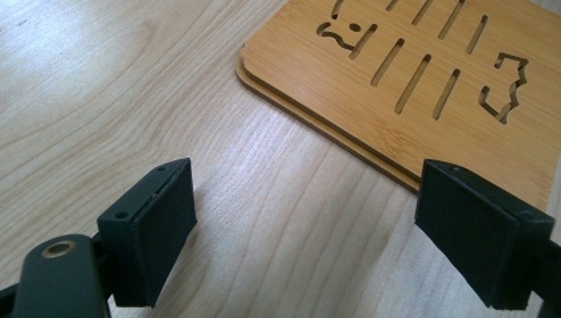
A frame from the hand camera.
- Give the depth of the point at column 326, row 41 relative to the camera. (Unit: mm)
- 134mm
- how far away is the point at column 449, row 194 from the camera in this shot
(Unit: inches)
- 3.1in
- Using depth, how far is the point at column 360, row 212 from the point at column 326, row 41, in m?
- 0.079m
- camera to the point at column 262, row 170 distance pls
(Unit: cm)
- 11.4cm
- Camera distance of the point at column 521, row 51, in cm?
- 14.5cm
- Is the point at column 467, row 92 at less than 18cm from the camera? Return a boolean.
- true
